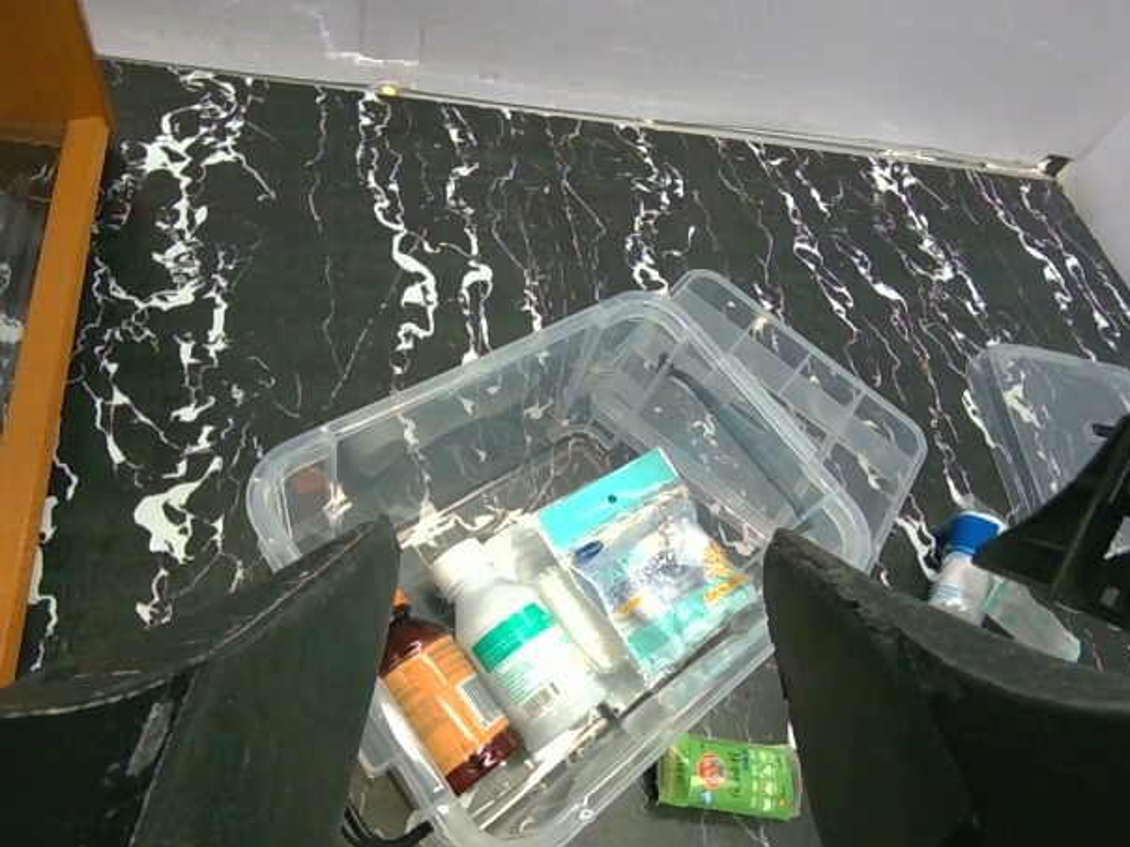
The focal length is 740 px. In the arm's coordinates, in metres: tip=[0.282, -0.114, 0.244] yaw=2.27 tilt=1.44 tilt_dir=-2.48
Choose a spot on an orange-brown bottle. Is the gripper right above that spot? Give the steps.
Orange-brown bottle: at (468, 737)
Going straight down, the gripper lands at: (445, 730)
Error right in the picture ≈ 0.010 m
Error up in the picture ≈ -0.002 m
Picture right, in the arm's axes = (cos(yaw), sin(yaw)) = (cos(2.27), sin(2.27)) = (-0.644, 0.765)
Picture up, in the arm's axes = (-sin(yaw), cos(yaw)) = (-0.765, -0.644)
Move = error right × picture right + error up × picture up = 0.010 × (-0.644, 0.765) + (-0.002) × (-0.765, -0.644) = (-0.005, 0.009) m
Goal = tip + move = (0.282, -0.114) + (-0.005, 0.009) = (0.277, -0.105) m
Distance to move = √((-0.005)² + 0.009²) = 0.010 m
Lined up (within 0.02 m)? 0.010 < 0.02, so yes
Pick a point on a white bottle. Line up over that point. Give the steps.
White bottle: at (509, 634)
Going straight down, the gripper lands at: (445, 730)
Error right in the picture ≈ 0.024 m
Error up in the picture ≈ 0.043 m
Picture right, in the arm's axes = (cos(yaw), sin(yaw)) = (cos(2.27), sin(2.27)) = (-0.644, 0.765)
Picture up, in the arm's axes = (-sin(yaw), cos(yaw)) = (-0.765, -0.644)
Move = error right × picture right + error up × picture up = 0.024 × (-0.644, 0.765) + 0.043 × (-0.765, -0.644) = (-0.048, -0.009) m
Goal = tip + move = (0.282, -0.114) + (-0.048, -0.009) = (0.234, -0.123) m
Distance to move = √((-0.048)² + (-0.009)²) = 0.049 m
Lined up already (within 0.02 m)? 0.049 ≥ 0.02, so no
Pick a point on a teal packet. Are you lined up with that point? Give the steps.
Teal packet: at (629, 541)
Going straight down, the gripper lands at: (445, 730)
Error right in the picture ≈ 0.082 m
Error up in the picture ≈ 0.097 m
Picture right, in the arm's axes = (cos(yaw), sin(yaw)) = (cos(2.27), sin(2.27)) = (-0.644, 0.765)
Picture up, in the arm's axes = (-sin(yaw), cos(yaw)) = (-0.765, -0.644)
Move = error right × picture right + error up × picture up = 0.082 × (-0.644, 0.765) + 0.097 × (-0.765, -0.644) = (-0.127, 0.000) m
Goal = tip + move = (0.282, -0.114) + (-0.127, 0.000) = (0.155, -0.114) m
Distance to move = √((-0.127)² + 0.000²) = 0.127 m
Lined up (within 0.02 m)? 0.127 ≥ 0.02, so no
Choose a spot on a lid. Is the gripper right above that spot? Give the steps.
Lid: at (468, 561)
Going straight down, the gripper lands at: (445, 730)
Error right in the picture ≈ 0.003 m
Error up in the picture ≈ 0.078 m
Picture right, in the arm's axes = (cos(yaw), sin(yaw)) = (cos(2.27), sin(2.27)) = (-0.644, 0.765)
Picture up, in the arm's axes = (-sin(yaw), cos(yaw)) = (-0.765, -0.644)
Move = error right × picture right + error up × picture up = 0.003 × (-0.644, 0.765) + 0.078 × (-0.765, -0.644) = (-0.062, -0.048) m
Goal = tip + move = (0.282, -0.114) + (-0.062, -0.048) = (0.220, -0.162) m
Distance to move = √((-0.062)² + (-0.048)²) = 0.078 m
Lined up (within 0.02 m)? 0.078 ≥ 0.02, so no
